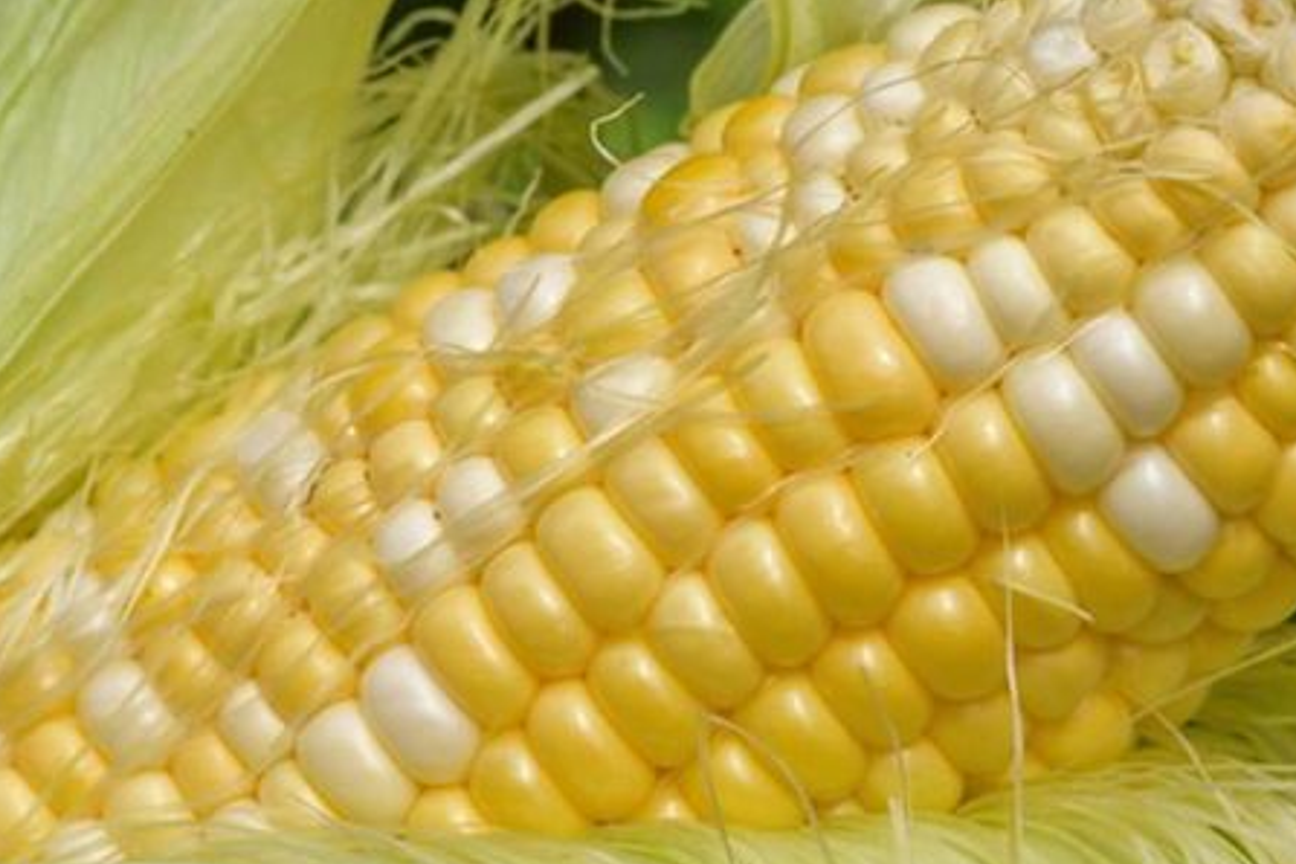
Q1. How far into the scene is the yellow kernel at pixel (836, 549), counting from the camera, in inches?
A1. 12.7in or so.

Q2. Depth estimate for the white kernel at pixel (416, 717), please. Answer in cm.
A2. About 32.8cm from the camera.

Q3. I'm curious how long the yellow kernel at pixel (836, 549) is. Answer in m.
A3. It measures roughly 0.011m.

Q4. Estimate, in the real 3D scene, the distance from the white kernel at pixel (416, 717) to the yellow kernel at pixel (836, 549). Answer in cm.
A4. It's about 3.1cm.

